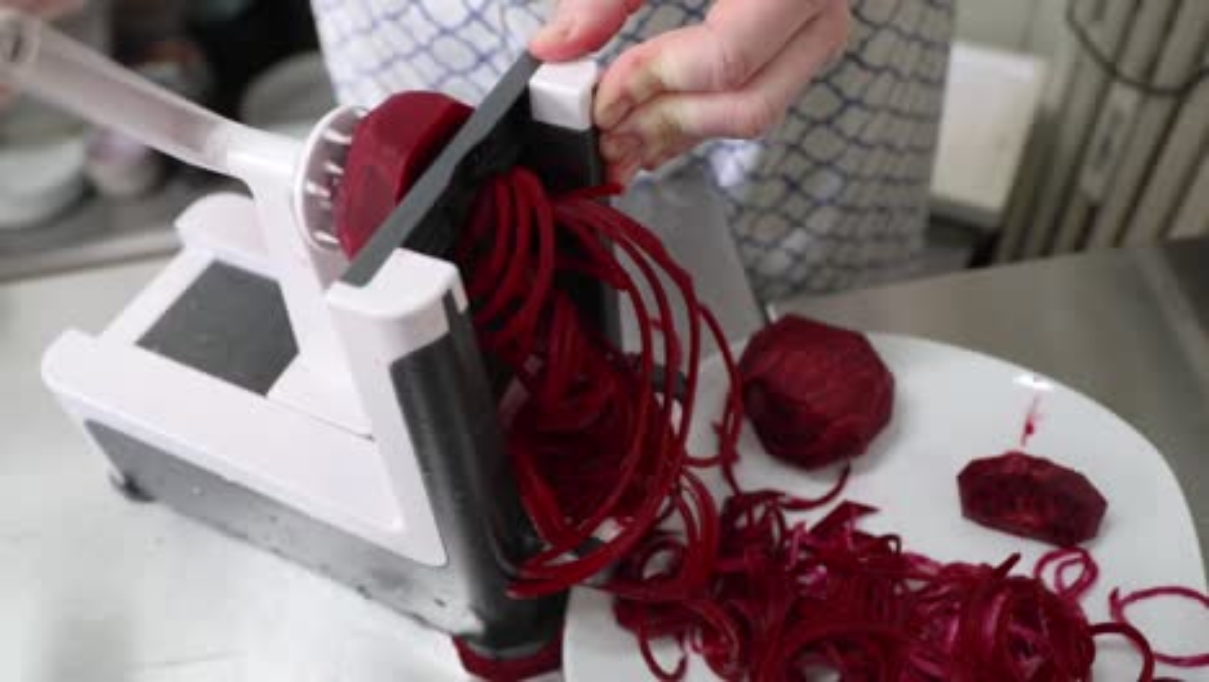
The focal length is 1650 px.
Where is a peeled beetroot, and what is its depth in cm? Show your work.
Pixel: (815, 391)
Endpoints: (747, 344), (877, 435)
Apparent size = sqrt((877 - 747)**2 + (435 - 344)**2) = 159 px
True size ~ 7.5 cm
Depth = focal length * true size / apparent size = 1650 * 7.5 / 159 = 77.8 cm
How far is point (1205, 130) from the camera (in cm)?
105.2
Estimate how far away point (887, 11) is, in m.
0.860
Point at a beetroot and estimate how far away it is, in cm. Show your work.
Pixel: (391, 158)
Endpoints: (337, 236), (437, 94)
Apparent size = sqrt((437 - 337)**2 + (236 - 94)**2) = 174 px
True size ~ 7.0 cm
Depth = focal length * true size / apparent size = 1650 * 7.0 / 174 = 66.4 cm
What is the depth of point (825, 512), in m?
0.787
